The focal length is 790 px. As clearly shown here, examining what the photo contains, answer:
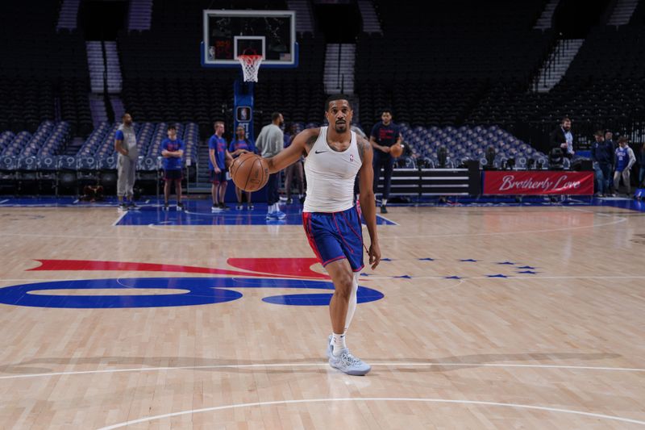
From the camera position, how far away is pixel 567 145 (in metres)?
15.8

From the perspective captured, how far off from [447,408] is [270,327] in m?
1.94

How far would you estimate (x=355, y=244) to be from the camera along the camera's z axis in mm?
4398

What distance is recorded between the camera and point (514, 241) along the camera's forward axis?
10.2m

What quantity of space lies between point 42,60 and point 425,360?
27.5 metres

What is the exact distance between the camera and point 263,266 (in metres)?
8.00

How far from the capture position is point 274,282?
7102mm

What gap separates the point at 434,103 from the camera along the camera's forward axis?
1011 inches

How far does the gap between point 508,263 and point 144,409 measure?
18.3 ft

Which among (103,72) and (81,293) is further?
(103,72)

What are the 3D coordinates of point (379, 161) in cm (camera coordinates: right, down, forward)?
(95, -89, 1309)

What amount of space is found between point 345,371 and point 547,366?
1134 millimetres

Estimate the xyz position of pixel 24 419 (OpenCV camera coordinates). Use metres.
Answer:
(-1.29, 0.89, 3.42)

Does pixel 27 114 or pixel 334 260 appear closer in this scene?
pixel 334 260

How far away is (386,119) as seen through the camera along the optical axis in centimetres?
1234

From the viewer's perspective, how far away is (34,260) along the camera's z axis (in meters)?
8.27

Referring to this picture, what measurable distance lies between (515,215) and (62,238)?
7.75 metres

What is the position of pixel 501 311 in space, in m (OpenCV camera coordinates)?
(1.35, 0.72, 5.93)

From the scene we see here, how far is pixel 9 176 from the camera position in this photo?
17703 millimetres

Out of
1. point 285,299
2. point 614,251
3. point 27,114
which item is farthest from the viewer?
point 27,114

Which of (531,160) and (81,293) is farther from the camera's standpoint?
(531,160)

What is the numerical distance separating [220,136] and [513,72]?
1784 centimetres

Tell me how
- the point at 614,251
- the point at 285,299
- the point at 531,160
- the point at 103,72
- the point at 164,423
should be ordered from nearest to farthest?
the point at 164,423
the point at 285,299
the point at 614,251
the point at 531,160
the point at 103,72
